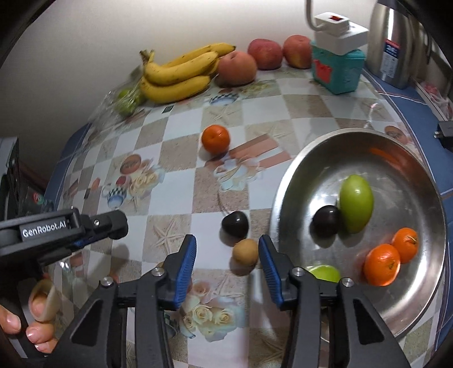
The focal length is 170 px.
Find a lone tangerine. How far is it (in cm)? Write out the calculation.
Location: (216, 139)
Opposite edges: (201, 145), (229, 135)
Size in pixels = √((229 − 201)² + (145 − 135)²) = 30 px
True size ≈ 3.6 cm
Depth = focal length × true size ÷ size in pixels = 170 × 3.6 ÷ 30 = 20.4 cm
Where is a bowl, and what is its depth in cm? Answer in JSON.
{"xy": [297, 175], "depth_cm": 15.3}
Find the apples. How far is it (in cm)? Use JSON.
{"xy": [264, 53], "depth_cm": 24.8}
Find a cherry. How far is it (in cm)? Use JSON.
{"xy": [235, 224], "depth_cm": 16.1}
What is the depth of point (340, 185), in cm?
16.1
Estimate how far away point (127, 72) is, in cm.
34.9
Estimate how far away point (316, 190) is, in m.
0.166
